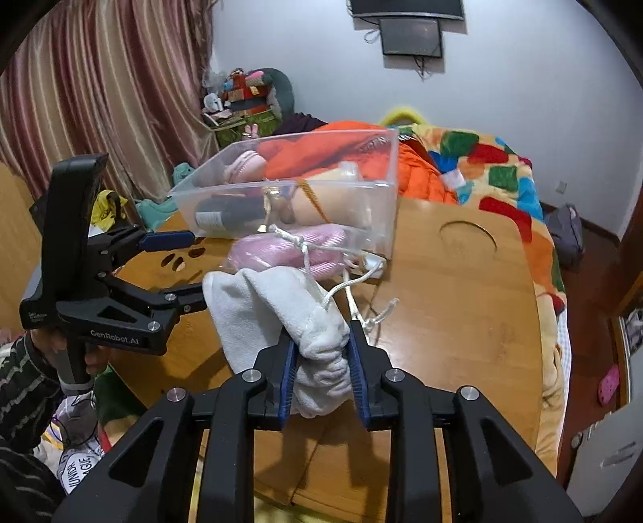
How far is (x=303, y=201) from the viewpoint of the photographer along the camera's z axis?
0.683ft

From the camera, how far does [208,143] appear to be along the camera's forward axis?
1.698m

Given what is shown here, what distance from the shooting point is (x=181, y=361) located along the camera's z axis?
0.180 meters

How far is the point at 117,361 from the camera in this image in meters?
0.183

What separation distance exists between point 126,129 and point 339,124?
1734 mm

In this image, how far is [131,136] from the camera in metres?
1.229

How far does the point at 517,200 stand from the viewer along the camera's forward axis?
0.491 metres

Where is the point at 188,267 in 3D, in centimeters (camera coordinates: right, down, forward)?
(-15.0, 0.1, 26.5)

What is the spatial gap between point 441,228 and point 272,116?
1.861 metres

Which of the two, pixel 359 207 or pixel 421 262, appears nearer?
pixel 359 207

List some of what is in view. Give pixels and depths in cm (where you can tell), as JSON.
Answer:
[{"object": "wooden table", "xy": [462, 290], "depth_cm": 19.1}, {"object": "white drawstring pouch", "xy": [281, 322]}]

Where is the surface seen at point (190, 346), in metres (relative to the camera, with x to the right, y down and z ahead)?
(-0.110, 0.069, 0.190)

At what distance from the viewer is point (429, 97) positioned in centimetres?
126.7

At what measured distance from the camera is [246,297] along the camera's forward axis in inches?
4.58

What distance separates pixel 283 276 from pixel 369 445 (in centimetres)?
11.6

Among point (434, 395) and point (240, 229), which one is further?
point (240, 229)

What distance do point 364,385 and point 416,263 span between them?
0.172 metres

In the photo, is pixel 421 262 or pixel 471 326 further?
pixel 421 262
